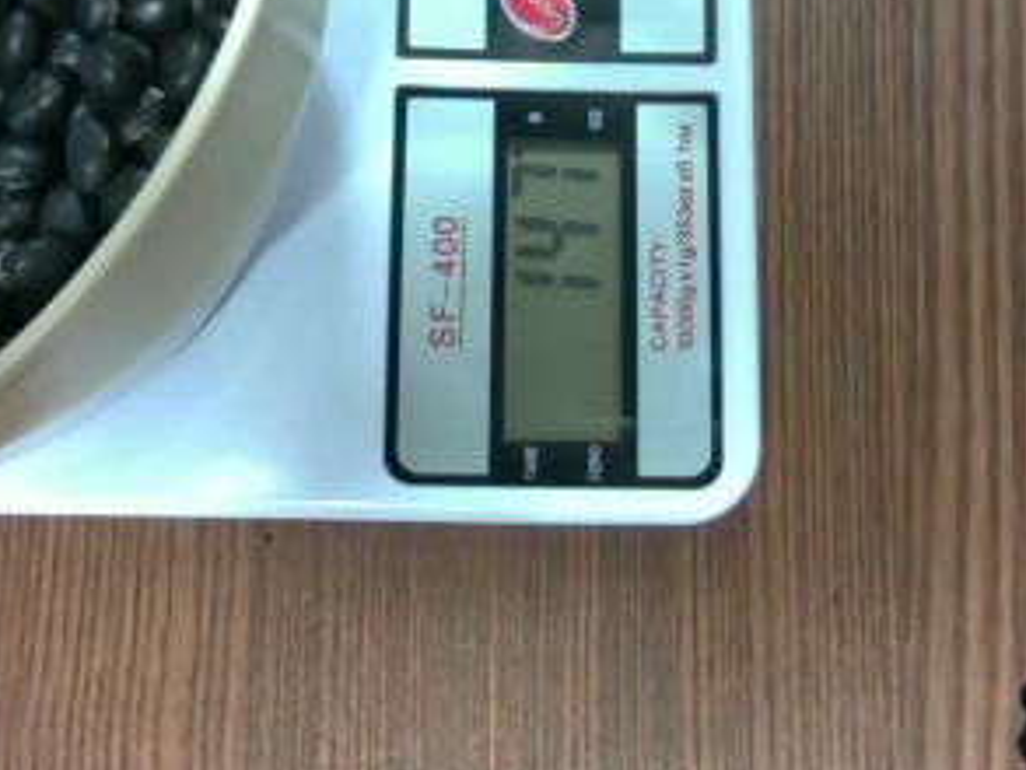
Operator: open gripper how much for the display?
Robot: 20 mm.
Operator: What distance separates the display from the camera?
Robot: 196 mm.
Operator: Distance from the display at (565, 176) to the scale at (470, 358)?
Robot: 35 mm.
